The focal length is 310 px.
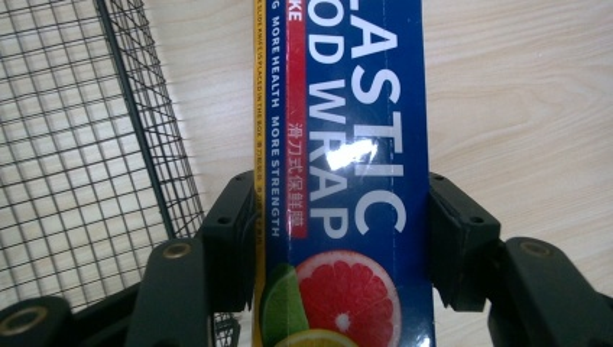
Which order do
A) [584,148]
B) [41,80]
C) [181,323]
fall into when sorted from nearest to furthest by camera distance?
[181,323] → [41,80] → [584,148]

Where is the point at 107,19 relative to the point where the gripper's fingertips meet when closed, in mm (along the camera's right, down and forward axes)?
(-95, -74, 21)

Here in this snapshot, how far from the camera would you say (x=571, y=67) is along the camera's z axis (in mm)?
248

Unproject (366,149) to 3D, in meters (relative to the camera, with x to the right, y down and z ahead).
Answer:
(0.016, -0.007, 0.085)

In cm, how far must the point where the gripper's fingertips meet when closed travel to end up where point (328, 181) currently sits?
3.2

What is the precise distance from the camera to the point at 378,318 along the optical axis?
0.08 meters

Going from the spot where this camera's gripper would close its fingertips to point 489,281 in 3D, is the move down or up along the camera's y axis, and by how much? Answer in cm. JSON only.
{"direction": "down", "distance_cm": 1.7}

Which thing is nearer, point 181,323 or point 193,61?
point 181,323

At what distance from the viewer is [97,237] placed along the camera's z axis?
216 mm

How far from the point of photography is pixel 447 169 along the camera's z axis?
0.24 metres

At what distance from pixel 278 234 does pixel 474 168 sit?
21.5cm

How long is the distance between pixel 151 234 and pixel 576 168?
335 millimetres

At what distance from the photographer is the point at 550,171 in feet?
0.83

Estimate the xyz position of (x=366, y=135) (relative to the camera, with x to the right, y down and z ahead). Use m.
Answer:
(0.016, -0.011, 0.086)

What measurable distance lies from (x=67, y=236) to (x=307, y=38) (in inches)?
8.77

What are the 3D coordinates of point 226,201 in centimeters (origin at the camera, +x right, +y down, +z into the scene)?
(-2.1, 0.7, 8.2)

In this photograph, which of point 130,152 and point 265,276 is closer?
point 265,276

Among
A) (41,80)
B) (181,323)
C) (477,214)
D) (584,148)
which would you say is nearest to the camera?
(181,323)

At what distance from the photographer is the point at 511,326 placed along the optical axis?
0.06 metres

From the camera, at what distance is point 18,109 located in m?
0.20

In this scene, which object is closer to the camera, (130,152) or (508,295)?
(508,295)

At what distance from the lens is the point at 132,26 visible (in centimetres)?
20.8

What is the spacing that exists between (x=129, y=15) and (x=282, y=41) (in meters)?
0.18

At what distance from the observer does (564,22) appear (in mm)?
244

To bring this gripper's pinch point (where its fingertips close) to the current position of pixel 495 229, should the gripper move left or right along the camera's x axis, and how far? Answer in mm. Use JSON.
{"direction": "right", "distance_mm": 33}

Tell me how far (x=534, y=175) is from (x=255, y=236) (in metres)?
0.26

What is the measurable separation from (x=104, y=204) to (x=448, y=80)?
264 millimetres
